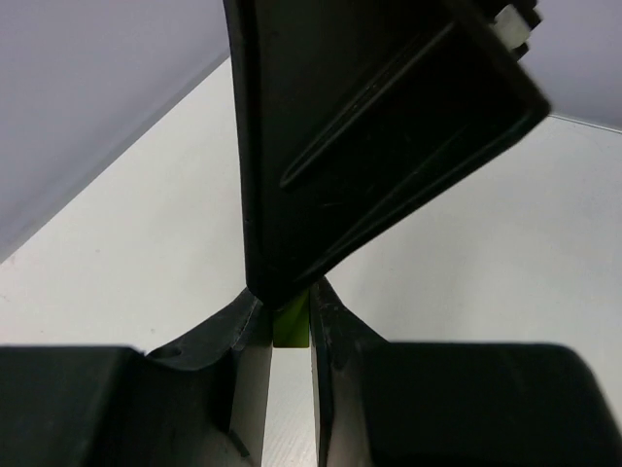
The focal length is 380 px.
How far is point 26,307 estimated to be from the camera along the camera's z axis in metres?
0.40

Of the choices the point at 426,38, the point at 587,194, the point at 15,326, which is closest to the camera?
the point at 426,38

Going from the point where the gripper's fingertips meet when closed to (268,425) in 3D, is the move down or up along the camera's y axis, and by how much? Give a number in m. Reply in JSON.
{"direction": "down", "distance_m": 0.140}

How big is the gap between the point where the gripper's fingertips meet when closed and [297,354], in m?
0.22

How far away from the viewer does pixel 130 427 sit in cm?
3.7

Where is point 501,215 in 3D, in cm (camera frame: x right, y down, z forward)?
(21.8, -2.7, 42.4)

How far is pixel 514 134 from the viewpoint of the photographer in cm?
6.7

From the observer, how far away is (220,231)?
17.28 inches

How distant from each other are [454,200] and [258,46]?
407 millimetres

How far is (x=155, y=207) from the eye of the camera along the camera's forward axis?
466mm

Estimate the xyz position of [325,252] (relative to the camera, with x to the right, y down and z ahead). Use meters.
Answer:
(0.005, 0.003, 0.096)

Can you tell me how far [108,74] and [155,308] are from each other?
34.2cm

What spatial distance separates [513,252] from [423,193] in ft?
1.22

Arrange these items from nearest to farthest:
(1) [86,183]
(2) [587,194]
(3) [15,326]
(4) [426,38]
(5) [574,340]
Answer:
1. (4) [426,38]
2. (5) [574,340]
3. (3) [15,326]
4. (2) [587,194]
5. (1) [86,183]

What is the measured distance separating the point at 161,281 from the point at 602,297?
0.44 m

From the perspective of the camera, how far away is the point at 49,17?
0.42m

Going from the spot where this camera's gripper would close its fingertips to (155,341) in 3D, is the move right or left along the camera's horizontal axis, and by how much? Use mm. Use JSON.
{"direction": "left", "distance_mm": 143}

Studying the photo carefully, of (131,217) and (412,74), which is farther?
(131,217)

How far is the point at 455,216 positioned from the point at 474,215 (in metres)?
0.02

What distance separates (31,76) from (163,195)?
194 millimetres

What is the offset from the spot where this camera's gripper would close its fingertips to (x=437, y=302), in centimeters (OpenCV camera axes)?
(13.3, 4.4, 22.1)

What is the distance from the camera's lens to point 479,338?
1.142 feet

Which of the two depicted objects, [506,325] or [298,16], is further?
[506,325]

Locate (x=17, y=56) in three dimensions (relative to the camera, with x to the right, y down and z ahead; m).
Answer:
(-0.317, -0.200, 0.412)

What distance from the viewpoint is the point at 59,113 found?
47.5cm

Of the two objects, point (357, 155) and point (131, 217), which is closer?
point (357, 155)

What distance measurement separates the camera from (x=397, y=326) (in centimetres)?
36.0
